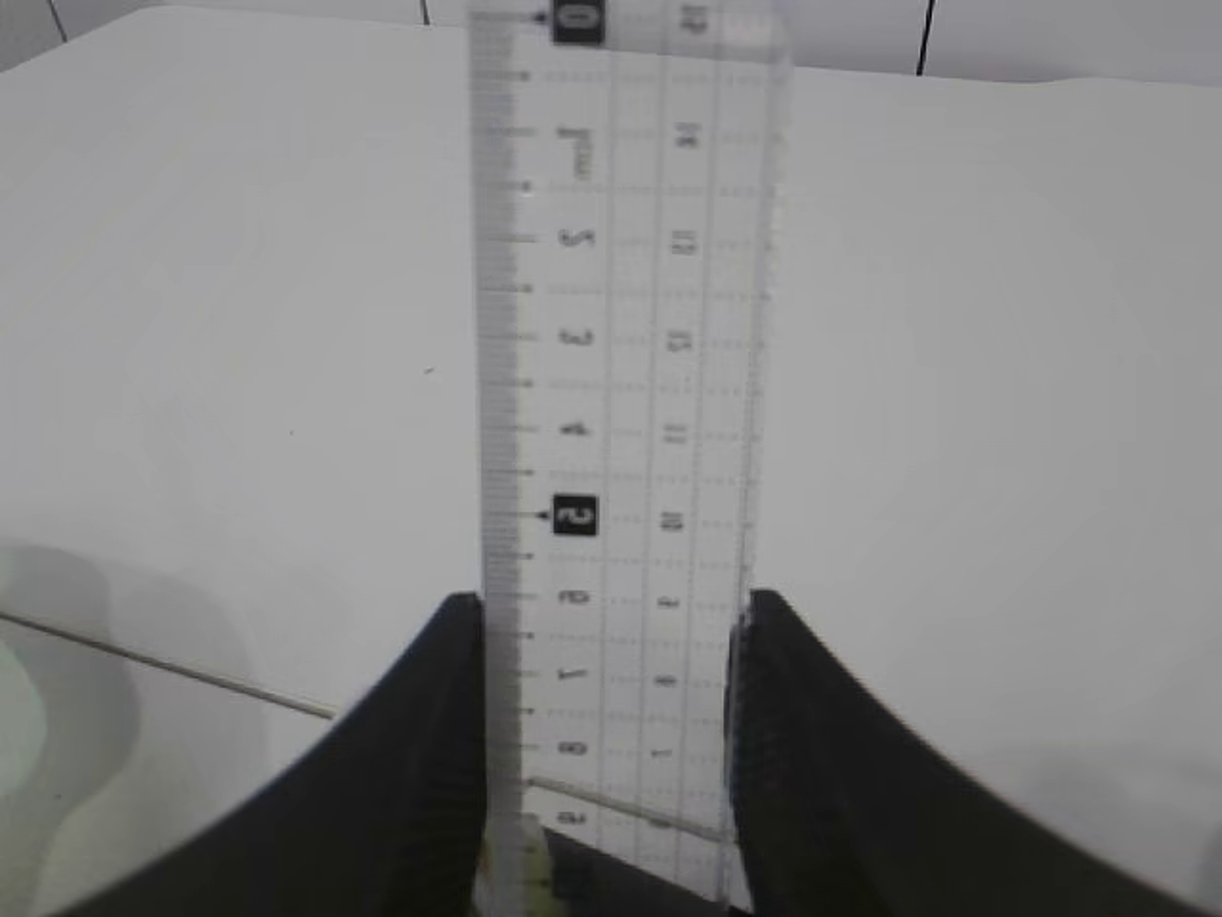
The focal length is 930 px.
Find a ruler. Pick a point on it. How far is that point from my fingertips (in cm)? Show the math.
Where the fingertips would meet: pixel (605, 617), depth ≈ 12.1 cm
Ruler: pixel (625, 119), depth ≈ 9.4 cm
Ahead = object depth - fingertip depth = 9.4 - 12.1 = -2.7 cm
Right of the fingertips ≈ 0.2 cm
Down from the fingertips ≈ -5.6 cm
Distance = √(ahead² + right² + down²) = √((-2.7)² + 0.2² + (-5.6)²) = 6.2 cm
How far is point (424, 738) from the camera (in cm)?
8.3
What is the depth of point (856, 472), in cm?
36.7
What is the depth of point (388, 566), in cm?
34.0
